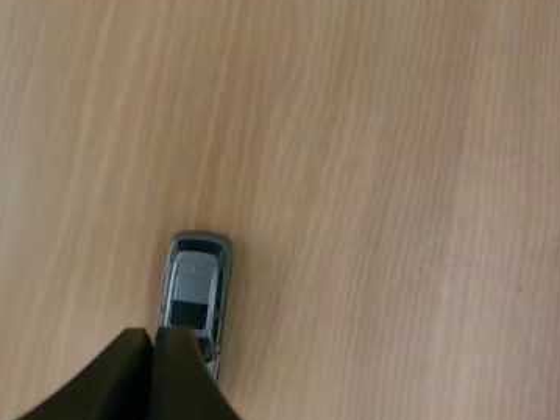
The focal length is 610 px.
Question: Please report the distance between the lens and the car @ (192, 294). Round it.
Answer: 23 centimetres.

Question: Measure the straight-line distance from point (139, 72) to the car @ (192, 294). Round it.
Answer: 10 centimetres.

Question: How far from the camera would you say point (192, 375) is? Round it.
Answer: 10 centimetres.

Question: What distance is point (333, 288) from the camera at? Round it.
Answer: 26 centimetres.

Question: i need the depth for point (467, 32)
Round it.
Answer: 27 centimetres.

